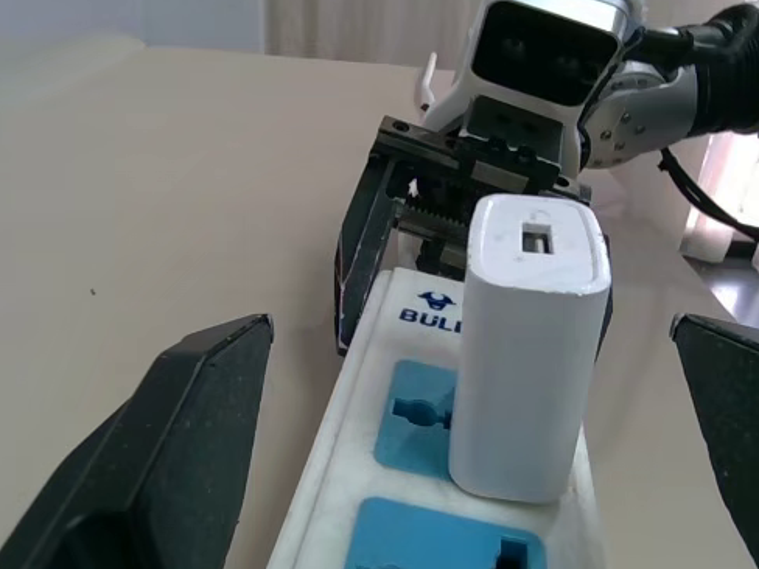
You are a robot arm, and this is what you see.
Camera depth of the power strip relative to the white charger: farther.
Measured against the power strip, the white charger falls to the right in the image.
